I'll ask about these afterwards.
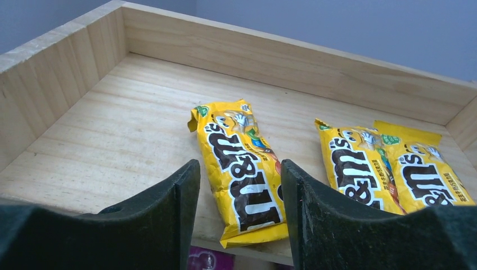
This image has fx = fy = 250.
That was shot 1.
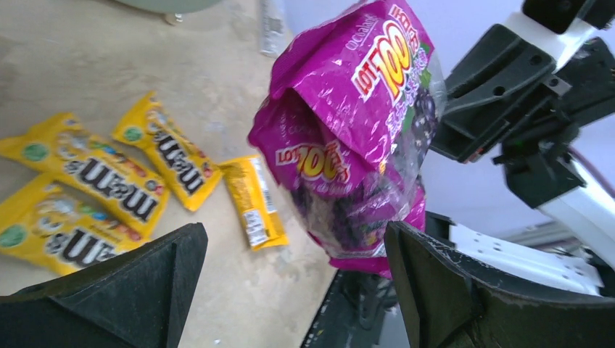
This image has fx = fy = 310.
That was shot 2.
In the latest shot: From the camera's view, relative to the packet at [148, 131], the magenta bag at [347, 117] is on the right.
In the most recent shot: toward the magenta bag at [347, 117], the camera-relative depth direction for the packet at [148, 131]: closer
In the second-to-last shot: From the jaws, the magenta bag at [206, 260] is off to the left as seen in the photo.
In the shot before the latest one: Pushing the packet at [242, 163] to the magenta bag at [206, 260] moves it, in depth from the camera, farther
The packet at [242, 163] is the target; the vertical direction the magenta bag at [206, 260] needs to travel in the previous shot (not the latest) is up.
